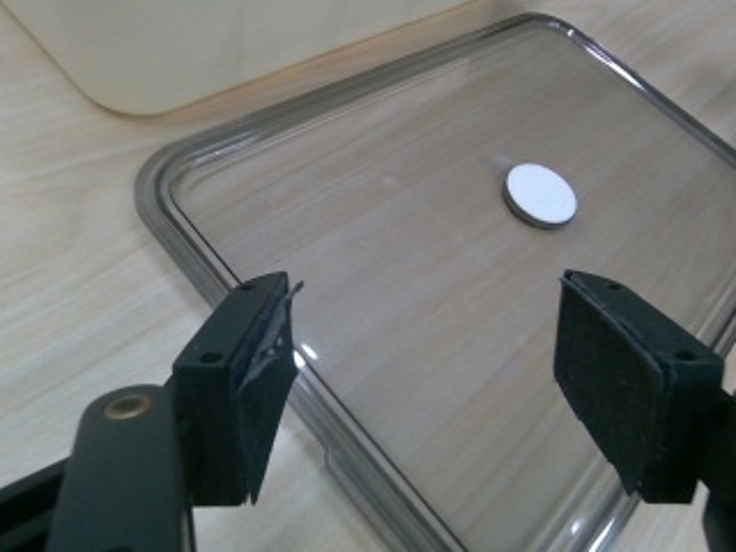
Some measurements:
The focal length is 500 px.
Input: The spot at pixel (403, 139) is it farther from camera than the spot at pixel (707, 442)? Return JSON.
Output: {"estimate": true}
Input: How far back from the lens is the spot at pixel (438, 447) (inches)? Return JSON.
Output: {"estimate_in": 6.6}
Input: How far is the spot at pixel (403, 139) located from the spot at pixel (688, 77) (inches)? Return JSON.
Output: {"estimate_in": 9.7}
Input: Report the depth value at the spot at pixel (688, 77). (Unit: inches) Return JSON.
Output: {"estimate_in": 13.6}
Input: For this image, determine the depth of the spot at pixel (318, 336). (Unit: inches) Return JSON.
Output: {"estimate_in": 7.0}
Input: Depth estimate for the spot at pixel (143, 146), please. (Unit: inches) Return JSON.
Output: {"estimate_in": 7.9}
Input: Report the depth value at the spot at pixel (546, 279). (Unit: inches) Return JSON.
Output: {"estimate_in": 8.6}
